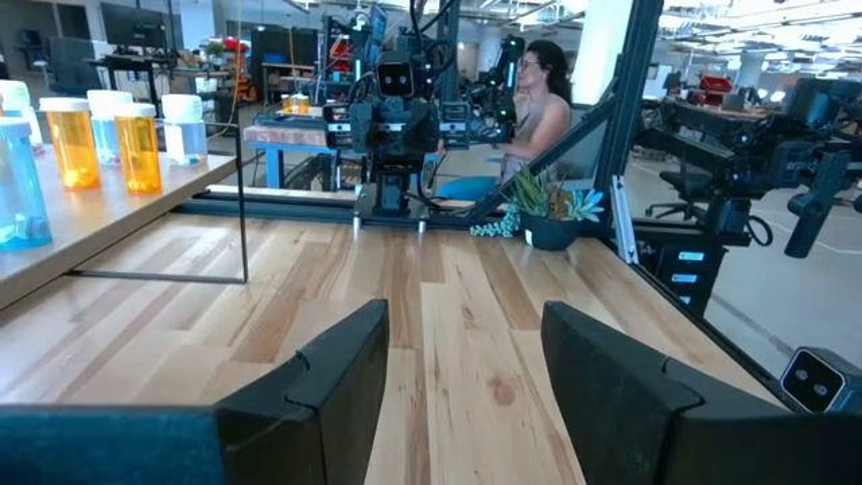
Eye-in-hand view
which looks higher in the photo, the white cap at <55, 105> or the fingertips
In the photo, the white cap at <55, 105> appears higher than the fingertips.
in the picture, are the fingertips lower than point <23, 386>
No.
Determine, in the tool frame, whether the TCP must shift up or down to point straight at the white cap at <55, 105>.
It's up.
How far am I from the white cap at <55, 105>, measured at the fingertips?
Around 0.346 m, I'd say.
